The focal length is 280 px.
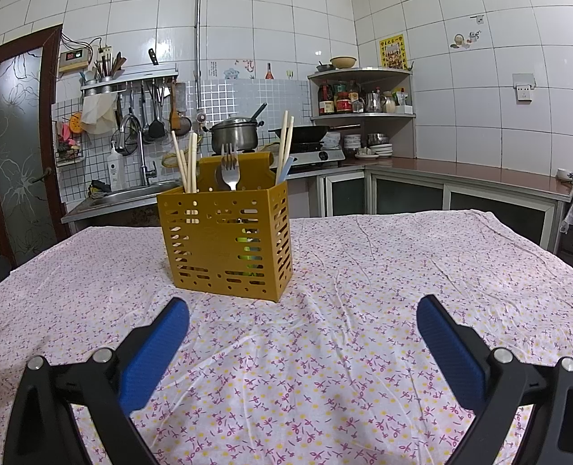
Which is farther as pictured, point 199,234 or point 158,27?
point 158,27

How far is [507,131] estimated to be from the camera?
112.5cm

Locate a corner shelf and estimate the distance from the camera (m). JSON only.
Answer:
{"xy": [363, 114], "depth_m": 1.626}

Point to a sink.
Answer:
[134, 195]

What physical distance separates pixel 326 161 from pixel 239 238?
48.80 inches

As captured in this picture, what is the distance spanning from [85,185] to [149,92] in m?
0.661

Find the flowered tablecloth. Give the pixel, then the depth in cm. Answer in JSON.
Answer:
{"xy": [345, 370], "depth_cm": 20.5}

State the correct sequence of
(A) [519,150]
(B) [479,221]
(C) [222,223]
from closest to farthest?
(C) [222,223]
(B) [479,221]
(A) [519,150]

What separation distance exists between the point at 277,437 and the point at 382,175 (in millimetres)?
1424

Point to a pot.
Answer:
(235, 136)

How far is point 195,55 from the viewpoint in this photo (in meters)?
1.404

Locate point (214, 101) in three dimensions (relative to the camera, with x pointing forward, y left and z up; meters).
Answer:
(1.553, 0.458, 0.810)

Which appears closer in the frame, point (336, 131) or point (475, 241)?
point (475, 241)

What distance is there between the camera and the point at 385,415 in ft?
0.509

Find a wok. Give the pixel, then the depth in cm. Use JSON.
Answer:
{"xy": [300, 131], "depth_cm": 146.6}

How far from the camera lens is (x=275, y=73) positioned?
1689 mm

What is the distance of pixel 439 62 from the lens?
1.364 metres

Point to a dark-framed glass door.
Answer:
(16,155)

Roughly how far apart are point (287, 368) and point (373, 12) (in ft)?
8.100

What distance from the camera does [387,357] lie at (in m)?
0.210

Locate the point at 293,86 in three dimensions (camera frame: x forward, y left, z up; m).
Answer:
(1.780, -0.040, 1.040)

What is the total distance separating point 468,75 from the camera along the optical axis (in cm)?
122.0

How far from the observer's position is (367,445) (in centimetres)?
13.4
